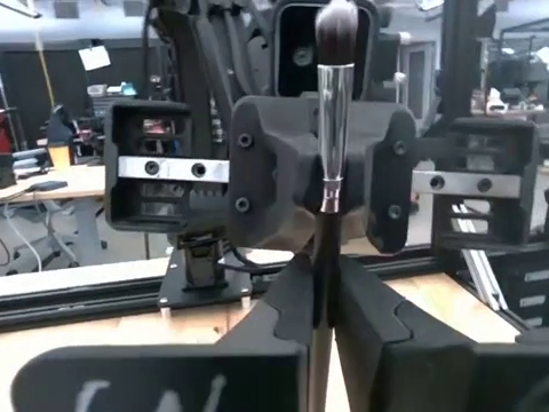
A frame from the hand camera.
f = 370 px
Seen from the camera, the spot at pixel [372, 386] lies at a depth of 6.6 centimetres.
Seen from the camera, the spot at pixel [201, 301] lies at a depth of 48.5 centimetres.
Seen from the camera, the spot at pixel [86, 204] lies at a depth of 208.7 centimetres.
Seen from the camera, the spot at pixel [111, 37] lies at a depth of 399.9 centimetres.
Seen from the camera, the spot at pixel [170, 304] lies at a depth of 47.9 centimetres.
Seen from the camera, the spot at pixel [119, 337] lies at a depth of 45.2 centimetres.
